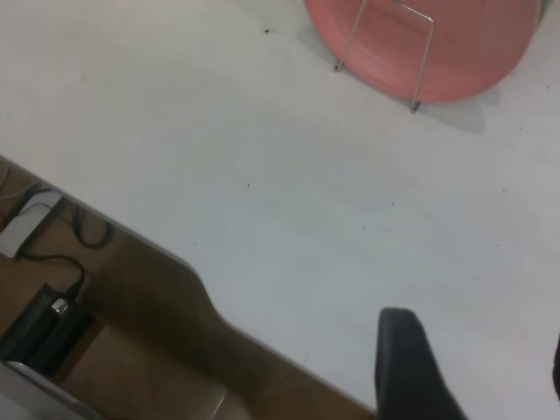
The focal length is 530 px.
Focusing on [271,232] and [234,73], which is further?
[234,73]

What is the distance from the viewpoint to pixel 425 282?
1.405 ft

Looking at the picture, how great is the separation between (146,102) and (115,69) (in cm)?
4.9

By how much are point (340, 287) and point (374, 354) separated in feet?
0.187

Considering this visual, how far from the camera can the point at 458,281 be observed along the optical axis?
429 millimetres

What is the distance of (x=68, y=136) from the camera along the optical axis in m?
0.475

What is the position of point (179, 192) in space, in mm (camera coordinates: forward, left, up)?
(456, 82, 19)

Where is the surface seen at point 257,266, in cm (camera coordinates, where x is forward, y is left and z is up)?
(43.0, 1.4, -4.2)

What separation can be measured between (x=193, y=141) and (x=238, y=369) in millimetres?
834

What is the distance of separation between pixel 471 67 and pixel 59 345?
1051 mm

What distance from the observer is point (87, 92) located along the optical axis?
494 mm

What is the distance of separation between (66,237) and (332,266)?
1.054 m

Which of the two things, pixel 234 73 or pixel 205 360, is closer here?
pixel 234 73

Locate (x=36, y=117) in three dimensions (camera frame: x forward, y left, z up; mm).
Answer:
(482, 214, 87)

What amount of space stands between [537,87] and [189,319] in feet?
3.072

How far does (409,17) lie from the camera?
460 mm

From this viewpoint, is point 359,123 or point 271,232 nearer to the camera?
point 271,232

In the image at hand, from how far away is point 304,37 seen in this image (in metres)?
0.527

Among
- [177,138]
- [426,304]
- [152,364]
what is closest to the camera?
[426,304]

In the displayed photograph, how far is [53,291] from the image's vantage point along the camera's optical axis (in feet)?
4.021

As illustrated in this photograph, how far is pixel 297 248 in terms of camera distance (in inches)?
17.23

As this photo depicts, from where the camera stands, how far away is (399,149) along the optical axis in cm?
47.8

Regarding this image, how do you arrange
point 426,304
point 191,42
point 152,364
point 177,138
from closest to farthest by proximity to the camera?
point 426,304, point 177,138, point 191,42, point 152,364
